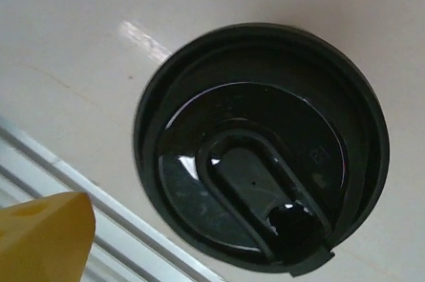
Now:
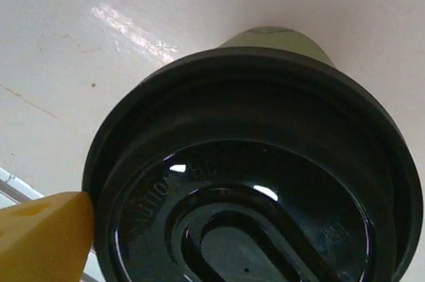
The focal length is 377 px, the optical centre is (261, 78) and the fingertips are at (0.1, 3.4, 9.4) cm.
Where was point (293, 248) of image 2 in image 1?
[287, 164]
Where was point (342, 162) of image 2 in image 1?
[319, 99]
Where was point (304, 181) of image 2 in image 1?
[294, 113]
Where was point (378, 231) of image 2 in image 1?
[349, 147]
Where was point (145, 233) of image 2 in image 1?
[179, 155]
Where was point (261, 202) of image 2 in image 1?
[265, 129]
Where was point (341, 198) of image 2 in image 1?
[322, 127]
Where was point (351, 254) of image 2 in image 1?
[330, 172]
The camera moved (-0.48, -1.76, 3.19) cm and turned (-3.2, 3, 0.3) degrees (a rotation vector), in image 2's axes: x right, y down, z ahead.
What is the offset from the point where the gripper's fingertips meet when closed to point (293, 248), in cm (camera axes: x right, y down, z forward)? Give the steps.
In image 1: (287, 164)
Lens distortion: small
With the camera's turn undone = (287, 164) rotated by (3.2, -3, -0.3) degrees = (267, 142)
Shift in y = 142 − 248 = -106 px
Pixels from centre = 142 − 78 = 64 px
Depth = (focal length × move down − pixels from centre × move ahead) ÷ shift = (377 × (-1.76) − 64 × 3.19) ÷ (-106) = (-663.52 − 204.16) ÷ (-106) = -867.68 ÷ (-106) = 8.2 cm
Right of the camera = (x − centre x) × depth ÷ focal length = (293 − 261) × 8.2 ÷ 377 = 0.7 cm
Down from the camera = (y − centre y) × depth ÷ focal length = (248 − 78) × 8.2 ÷ 377 = 3.7 cm
Offset = (right, down, depth) − fingertips = (0.7, 3.7, 8.2) − (0.1, 3.4, 9.4) = (0.6, 0.3, -1.2) cm
Would the fingertips close on that exact spot? yes
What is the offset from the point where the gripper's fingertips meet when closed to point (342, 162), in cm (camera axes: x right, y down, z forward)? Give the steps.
In image 1: (319, 99)
Lens distortion: small
With the camera's turn undone = (319, 99) rotated by (3.2, -3, -0.3) degrees = (299, 78)
Shift in y = 78 − 162 = -84 px
Pixels from centre = 78 − 78 = 0 px
Depth = (focal length × move down − pixels from centre × move ahead) ÷ shift = (377 × (-1.76) − 0 × 3.19) ÷ (-84) = (-663.52 − 0) ÷ (-84) = -663.52 ÷ (-84) = 7.9 cm
Right of the camera = (x − centre x) × depth ÷ focal length = (342 − 261) × 7.9 ÷ 377 = 1.7 cm
Down from the camera = (y − centre y) × depth ÷ focal length = (162 − 78) × 7.9 ÷ 377 = 1.8 cm
Offset = (right, down, depth) − fingertips = (1.7, 1.8, 7.9) − (0.1, 3.4, 9.4) = (1.6, -1.6, -1.5) cm
Would the fingertips close on that exact spot? no
